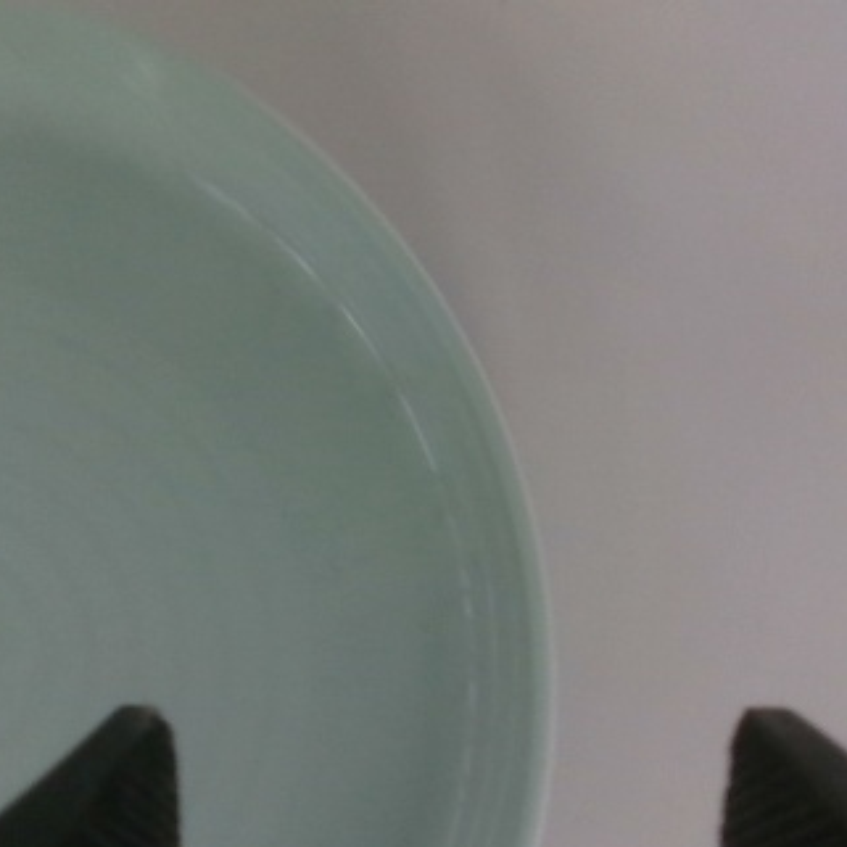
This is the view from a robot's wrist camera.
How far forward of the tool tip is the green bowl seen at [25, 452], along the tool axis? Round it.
about 7 centimetres
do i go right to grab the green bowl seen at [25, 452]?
no
